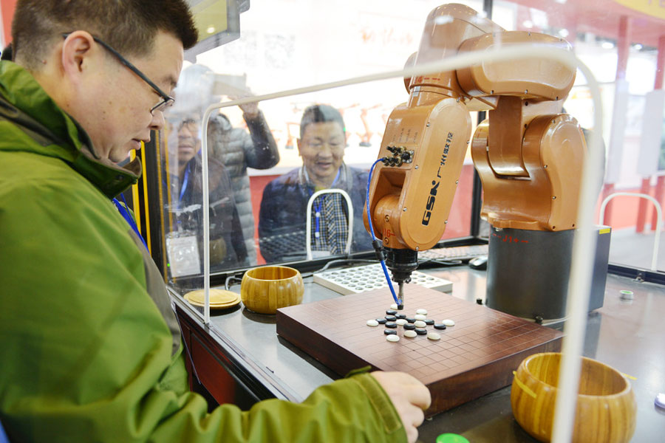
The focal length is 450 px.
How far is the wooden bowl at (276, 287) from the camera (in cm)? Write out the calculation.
Edges: (240, 290), (304, 290)
Physical size ≈ 19.7 cm
Size in the image = 304 − 240 = 64 px
Depth = focal length × physical size ÷ size in the image = 450 × 19.7 ÷ 64 = 138.5 cm
